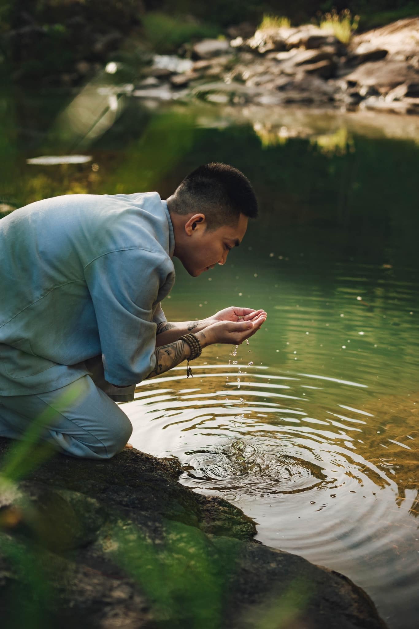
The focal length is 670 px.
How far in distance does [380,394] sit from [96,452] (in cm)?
198

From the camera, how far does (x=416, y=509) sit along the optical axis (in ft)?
8.86

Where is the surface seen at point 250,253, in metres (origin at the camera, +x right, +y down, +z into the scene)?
(0.41, -0.61, 6.73)

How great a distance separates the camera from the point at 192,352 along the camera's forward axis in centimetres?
266

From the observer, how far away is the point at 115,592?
1676 millimetres

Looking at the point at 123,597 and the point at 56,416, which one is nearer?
the point at 123,597

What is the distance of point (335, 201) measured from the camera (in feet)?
30.2

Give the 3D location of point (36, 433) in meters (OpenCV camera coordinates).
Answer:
(-0.61, 0.42, 2.37)

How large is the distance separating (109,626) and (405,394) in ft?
8.56

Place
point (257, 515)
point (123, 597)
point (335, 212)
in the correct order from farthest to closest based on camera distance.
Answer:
1. point (335, 212)
2. point (257, 515)
3. point (123, 597)

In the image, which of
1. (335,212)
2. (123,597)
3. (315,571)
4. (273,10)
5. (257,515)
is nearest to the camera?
(273,10)

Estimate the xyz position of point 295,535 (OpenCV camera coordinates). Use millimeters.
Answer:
(323, 832, 2535)

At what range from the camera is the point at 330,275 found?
19.6ft

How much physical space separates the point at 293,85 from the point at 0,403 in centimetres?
1937

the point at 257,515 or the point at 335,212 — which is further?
the point at 335,212

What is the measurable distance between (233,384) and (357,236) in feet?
13.0

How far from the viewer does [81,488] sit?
2.12 meters

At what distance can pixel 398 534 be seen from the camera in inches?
99.6

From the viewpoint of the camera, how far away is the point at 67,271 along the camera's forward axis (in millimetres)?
2193

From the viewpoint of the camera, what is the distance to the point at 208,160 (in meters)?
11.2

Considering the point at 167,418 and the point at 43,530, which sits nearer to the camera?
the point at 43,530

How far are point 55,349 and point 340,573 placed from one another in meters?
1.22

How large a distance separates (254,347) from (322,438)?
1.23 m
